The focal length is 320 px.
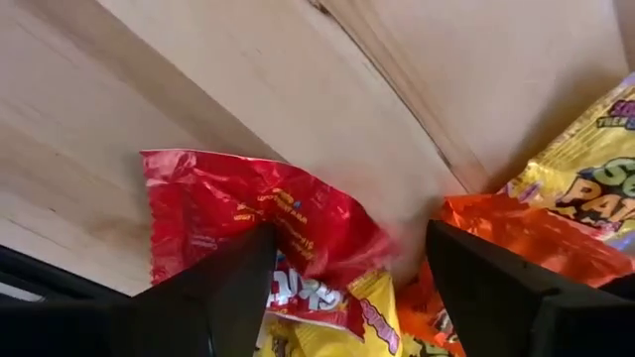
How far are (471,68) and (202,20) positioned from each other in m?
0.064

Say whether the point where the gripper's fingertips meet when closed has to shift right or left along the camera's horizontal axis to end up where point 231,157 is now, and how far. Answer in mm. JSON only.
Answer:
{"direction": "left", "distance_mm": 36}

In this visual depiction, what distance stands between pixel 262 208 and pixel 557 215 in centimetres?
9.1

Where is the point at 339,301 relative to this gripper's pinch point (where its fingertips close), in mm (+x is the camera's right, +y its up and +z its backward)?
(-5, -26, -7)

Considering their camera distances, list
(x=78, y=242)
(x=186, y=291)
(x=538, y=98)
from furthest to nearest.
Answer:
(x=78, y=242) > (x=538, y=98) > (x=186, y=291)

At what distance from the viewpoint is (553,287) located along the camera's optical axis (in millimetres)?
63

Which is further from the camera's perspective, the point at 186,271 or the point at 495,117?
the point at 495,117

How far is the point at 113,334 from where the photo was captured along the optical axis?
36mm

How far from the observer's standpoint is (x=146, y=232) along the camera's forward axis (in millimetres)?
106

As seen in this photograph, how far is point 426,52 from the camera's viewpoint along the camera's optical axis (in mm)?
77

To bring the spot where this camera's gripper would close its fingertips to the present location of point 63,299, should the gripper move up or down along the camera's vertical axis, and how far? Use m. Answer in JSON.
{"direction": "down", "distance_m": 0.028}

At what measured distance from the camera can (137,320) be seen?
40 mm

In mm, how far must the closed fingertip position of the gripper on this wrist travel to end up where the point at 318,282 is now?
21

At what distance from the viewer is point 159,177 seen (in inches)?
3.53

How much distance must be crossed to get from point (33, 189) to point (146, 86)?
0.051 m

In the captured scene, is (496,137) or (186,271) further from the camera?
(496,137)

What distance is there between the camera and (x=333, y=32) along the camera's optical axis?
0.073 metres

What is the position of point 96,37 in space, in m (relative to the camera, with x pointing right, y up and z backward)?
(-0.050, 0.031, -0.070)

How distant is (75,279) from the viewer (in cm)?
11.7

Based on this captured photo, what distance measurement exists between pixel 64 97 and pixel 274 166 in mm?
53

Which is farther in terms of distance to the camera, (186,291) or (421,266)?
(421,266)

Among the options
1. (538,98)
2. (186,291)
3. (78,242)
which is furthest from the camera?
(78,242)

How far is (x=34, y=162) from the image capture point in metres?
0.087

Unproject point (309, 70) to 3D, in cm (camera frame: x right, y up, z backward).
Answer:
(-0.4, 2.6, -7.8)

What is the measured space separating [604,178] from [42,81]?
0.498 feet

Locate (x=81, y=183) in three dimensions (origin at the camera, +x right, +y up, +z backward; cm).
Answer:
(-7.0, -0.1, -9.3)

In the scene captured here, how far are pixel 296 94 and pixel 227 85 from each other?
1.7 centimetres
